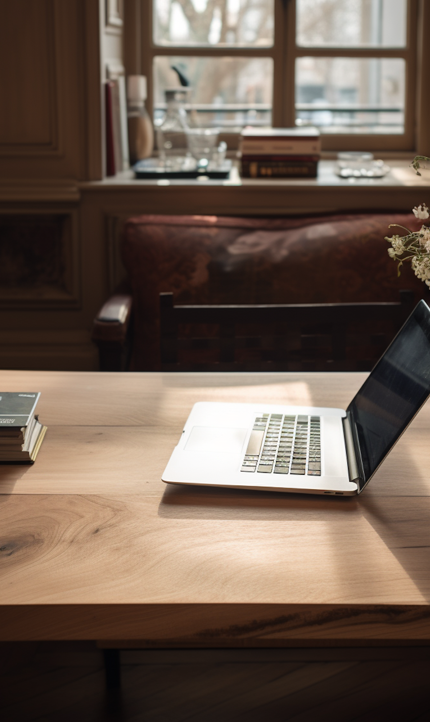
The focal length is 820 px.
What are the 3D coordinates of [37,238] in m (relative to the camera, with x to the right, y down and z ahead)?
(-0.59, -0.41, 2.76)

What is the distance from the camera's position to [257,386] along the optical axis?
1.50 meters

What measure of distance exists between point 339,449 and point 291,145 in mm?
1788

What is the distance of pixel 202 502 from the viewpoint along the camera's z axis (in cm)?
107

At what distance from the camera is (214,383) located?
1.52m

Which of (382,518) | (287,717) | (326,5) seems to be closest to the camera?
(382,518)

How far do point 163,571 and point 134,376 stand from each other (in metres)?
0.71

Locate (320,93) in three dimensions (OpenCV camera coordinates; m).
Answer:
(0.40, -1.02, 3.12)

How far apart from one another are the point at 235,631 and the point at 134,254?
1.78 m

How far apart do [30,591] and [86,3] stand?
7.22 ft

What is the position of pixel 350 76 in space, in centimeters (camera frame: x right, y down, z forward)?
(52, -109, 311)

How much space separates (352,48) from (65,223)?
127cm

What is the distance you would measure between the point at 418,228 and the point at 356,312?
88 centimetres

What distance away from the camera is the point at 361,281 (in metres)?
2.46

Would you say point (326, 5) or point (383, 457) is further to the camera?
point (326, 5)

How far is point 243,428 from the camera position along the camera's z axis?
1261 mm

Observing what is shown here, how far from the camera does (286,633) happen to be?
0.84 m

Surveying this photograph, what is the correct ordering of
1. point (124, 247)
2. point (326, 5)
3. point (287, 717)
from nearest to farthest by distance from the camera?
point (287, 717) < point (124, 247) < point (326, 5)

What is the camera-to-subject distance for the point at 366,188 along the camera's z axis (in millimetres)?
2650

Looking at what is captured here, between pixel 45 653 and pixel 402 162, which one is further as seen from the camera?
pixel 402 162

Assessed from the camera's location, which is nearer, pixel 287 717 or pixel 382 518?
pixel 382 518

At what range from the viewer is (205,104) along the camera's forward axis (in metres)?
3.13

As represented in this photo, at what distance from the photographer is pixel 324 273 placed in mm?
2463
